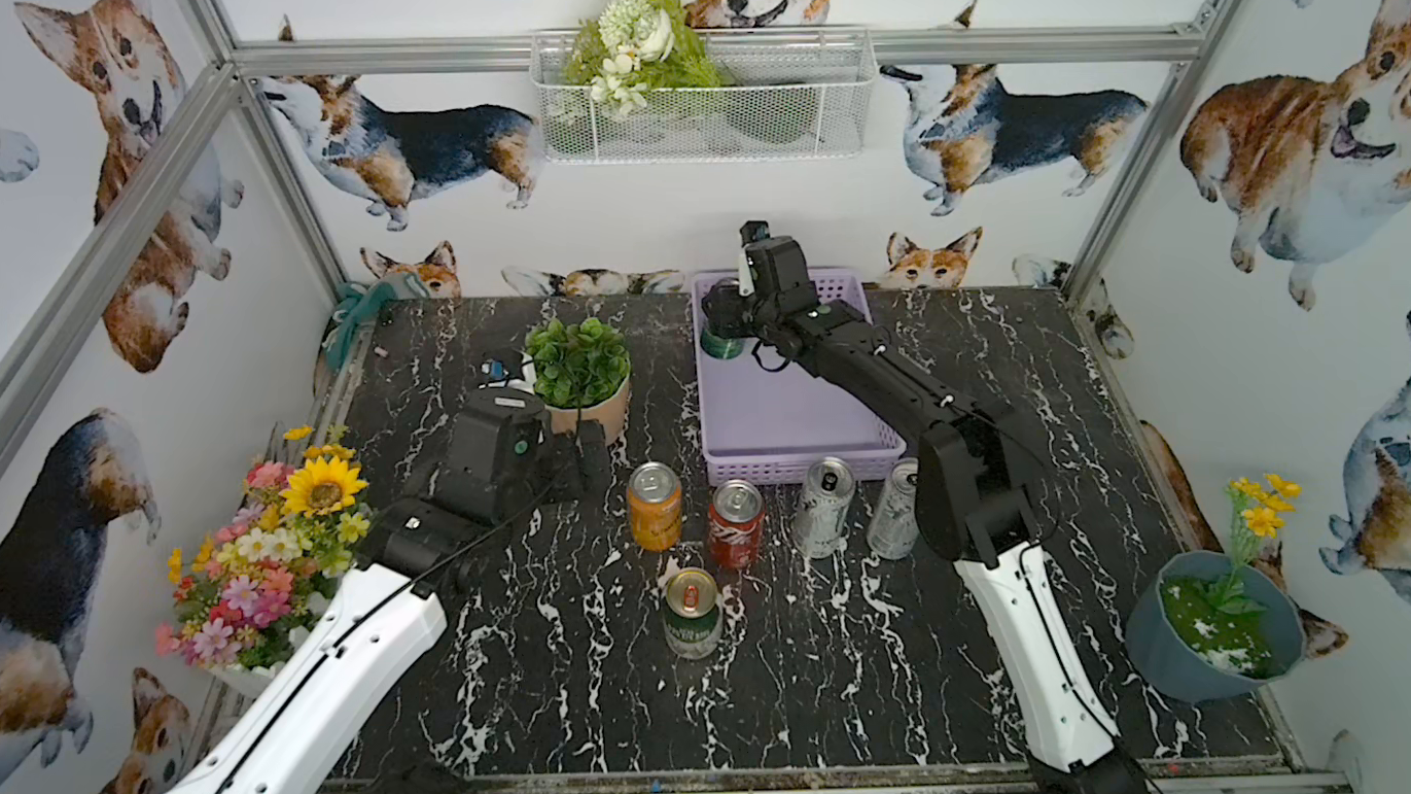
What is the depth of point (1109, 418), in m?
1.092
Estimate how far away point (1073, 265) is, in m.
1.250
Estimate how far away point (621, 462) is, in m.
1.041
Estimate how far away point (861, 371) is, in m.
0.757
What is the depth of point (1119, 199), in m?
1.123
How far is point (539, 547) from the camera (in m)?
0.967
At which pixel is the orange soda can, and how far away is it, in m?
(656, 492), 0.893 m
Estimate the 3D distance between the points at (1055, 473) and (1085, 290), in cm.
37.9
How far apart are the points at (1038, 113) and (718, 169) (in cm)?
44.3
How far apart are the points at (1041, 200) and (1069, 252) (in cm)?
14.2
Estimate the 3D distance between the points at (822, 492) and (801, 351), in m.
0.160
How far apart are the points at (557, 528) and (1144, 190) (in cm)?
94.5
